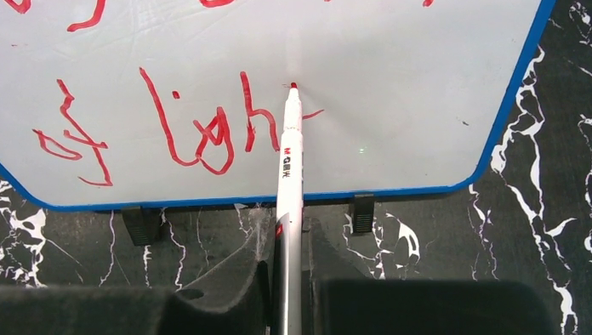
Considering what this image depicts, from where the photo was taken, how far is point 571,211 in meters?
0.254

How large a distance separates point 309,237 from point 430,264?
0.569ft

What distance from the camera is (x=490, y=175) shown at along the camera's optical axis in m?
0.262

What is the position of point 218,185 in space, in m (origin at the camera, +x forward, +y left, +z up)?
(0.235, 0.049, -0.012)

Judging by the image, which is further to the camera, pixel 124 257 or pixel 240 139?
pixel 124 257

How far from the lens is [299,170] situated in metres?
0.150

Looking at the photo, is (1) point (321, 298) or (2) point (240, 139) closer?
(1) point (321, 298)

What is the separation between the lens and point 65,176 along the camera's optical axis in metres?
0.231

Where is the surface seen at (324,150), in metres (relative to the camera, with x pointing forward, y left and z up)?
(0.213, -0.017, 0.009)

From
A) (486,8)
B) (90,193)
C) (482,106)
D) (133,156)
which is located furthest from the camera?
(90,193)

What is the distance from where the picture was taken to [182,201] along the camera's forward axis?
0.804 ft

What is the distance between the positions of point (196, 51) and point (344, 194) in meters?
0.123

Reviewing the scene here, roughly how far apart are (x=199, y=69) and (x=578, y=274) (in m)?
0.281

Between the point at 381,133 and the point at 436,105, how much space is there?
0.105 feet

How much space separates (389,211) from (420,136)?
7.6 centimetres

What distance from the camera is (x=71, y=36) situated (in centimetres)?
16.8

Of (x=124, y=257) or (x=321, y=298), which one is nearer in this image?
(x=321, y=298)

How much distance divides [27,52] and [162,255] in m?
0.153

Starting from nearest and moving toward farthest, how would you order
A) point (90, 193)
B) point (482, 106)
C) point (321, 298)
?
point (321, 298), point (482, 106), point (90, 193)

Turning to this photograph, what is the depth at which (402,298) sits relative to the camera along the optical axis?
3.3cm

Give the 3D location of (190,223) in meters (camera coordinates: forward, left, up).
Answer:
(0.272, 0.077, -0.041)

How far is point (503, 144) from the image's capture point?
265mm

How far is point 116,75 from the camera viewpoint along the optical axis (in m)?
0.182
